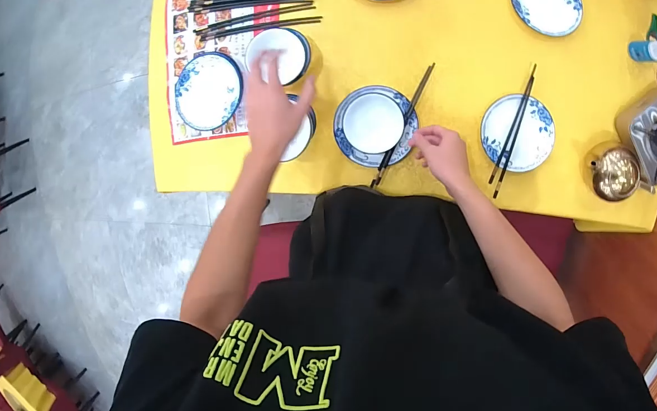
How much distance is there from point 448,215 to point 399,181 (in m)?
0.172

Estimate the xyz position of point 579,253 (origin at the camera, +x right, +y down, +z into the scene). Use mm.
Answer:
(888, 143, 973)

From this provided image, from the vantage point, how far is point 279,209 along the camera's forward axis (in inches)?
62.41

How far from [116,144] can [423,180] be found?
1858 mm

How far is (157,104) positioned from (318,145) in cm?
42.6

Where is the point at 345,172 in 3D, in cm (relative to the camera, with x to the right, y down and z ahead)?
(3.4, -6.8, 70.7)

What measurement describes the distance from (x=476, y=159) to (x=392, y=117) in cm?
19.7

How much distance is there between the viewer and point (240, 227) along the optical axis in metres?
0.429

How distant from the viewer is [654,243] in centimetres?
57.8

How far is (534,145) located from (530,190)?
4.02 inches

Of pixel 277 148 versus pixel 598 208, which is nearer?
pixel 277 148

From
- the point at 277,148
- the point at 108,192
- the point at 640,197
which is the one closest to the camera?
the point at 277,148

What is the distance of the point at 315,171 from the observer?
2.396 ft

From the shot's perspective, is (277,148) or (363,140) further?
(363,140)

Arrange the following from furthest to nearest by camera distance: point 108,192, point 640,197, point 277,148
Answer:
1. point 108,192
2. point 640,197
3. point 277,148

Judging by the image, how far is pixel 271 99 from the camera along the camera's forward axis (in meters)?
0.468

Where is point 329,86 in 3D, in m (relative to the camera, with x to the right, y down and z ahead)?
(-0.004, -0.241, 0.667)

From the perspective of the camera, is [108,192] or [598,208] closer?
[598,208]

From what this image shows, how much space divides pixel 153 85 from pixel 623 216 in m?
1.207

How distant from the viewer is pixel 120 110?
167.1 cm

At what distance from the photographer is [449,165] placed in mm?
519

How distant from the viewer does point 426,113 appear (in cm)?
64.8

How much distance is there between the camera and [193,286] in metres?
0.396
